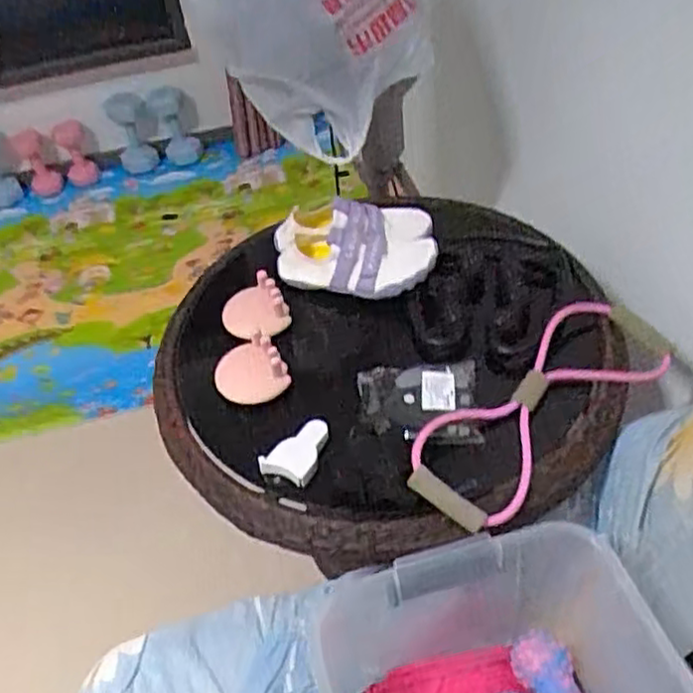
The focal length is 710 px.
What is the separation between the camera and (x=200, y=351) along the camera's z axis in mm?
989

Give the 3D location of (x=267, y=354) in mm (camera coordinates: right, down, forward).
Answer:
(-102, 11, 919)

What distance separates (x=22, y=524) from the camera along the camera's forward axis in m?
1.620

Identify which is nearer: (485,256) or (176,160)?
(485,256)

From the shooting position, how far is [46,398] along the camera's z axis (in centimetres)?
166.5

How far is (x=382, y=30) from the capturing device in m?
1.071

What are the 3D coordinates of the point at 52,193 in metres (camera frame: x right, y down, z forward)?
(-0.864, -0.450, 2.097)

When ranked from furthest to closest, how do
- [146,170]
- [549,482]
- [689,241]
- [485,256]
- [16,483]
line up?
[146,170], [689,241], [16,483], [485,256], [549,482]

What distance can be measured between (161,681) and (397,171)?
37.28 inches

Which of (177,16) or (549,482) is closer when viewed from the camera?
(549,482)

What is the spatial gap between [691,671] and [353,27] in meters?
0.939

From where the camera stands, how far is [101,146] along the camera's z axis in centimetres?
211.9

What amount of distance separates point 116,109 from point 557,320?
1.543 meters

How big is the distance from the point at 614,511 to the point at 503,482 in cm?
16.6

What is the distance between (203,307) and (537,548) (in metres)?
0.574

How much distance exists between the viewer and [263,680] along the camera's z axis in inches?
35.24

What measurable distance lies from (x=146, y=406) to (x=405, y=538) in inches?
39.95

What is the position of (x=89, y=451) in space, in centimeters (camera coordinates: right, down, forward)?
(-58.3, 23.8, 162.4)

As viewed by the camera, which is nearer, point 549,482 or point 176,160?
point 549,482

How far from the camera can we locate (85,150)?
2.110m

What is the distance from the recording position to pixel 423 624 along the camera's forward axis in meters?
0.897

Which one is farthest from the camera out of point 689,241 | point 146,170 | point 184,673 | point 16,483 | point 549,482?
point 146,170

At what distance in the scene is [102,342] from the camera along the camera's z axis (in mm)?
1818
